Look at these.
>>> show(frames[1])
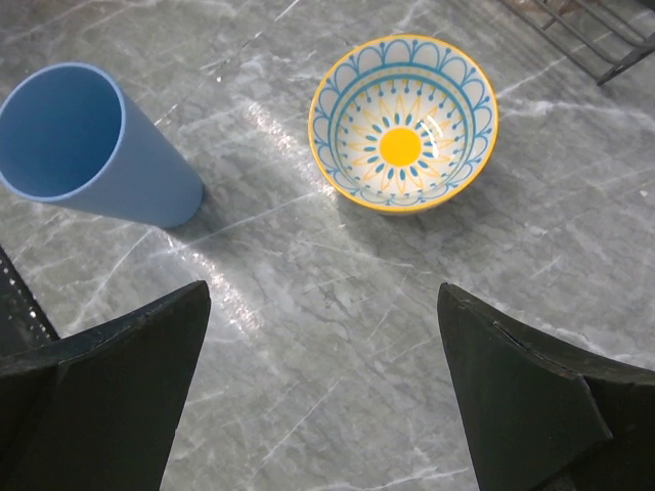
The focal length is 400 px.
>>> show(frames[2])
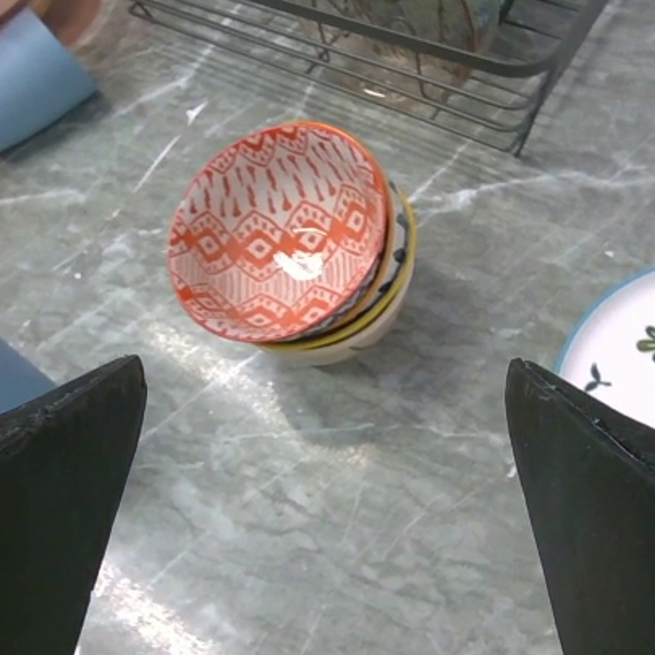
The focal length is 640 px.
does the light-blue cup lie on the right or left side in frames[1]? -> Left.
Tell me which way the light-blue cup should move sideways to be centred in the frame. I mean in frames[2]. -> Right.
